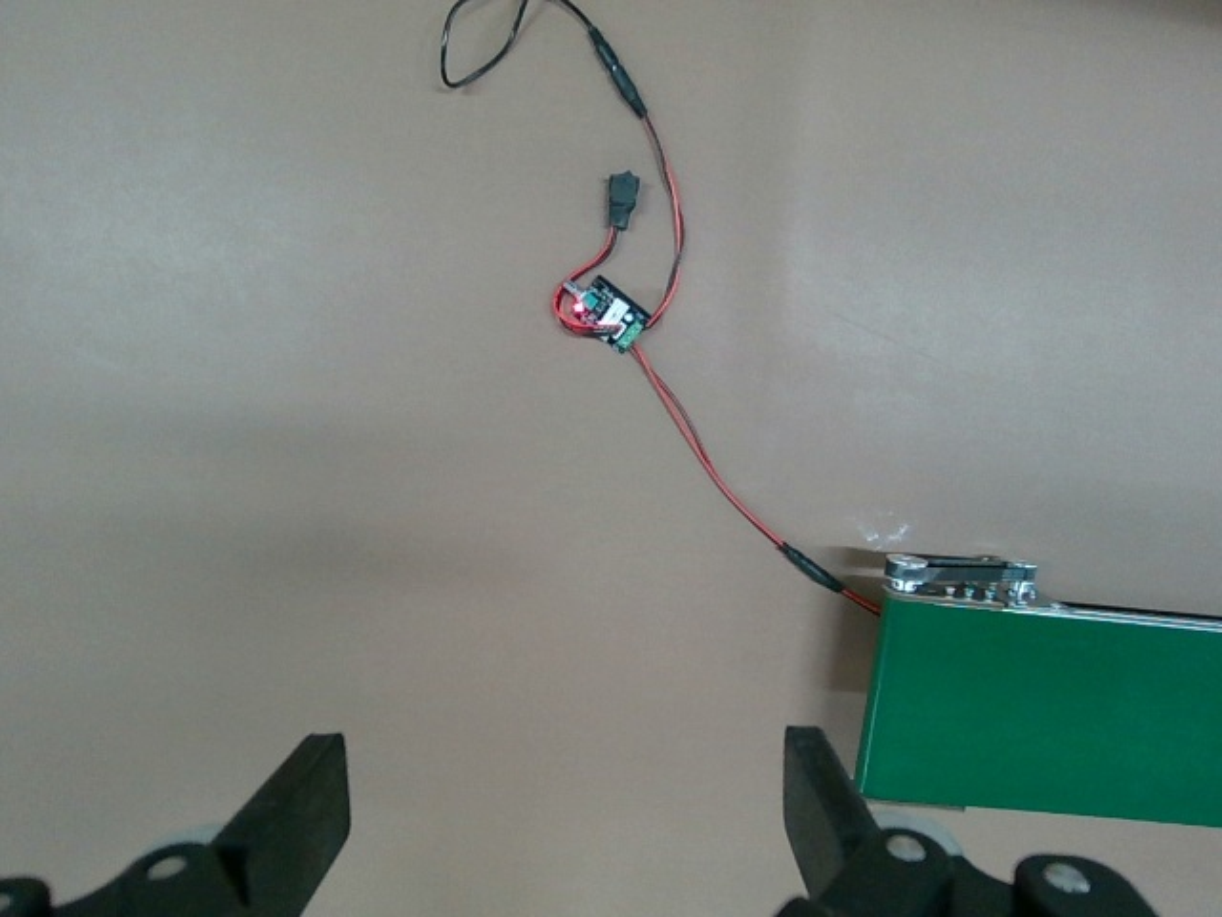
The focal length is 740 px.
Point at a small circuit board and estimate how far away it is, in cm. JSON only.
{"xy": [604, 300], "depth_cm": 53.2}
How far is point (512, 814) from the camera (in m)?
0.599
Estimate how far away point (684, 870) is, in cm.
61.1
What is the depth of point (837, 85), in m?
0.523
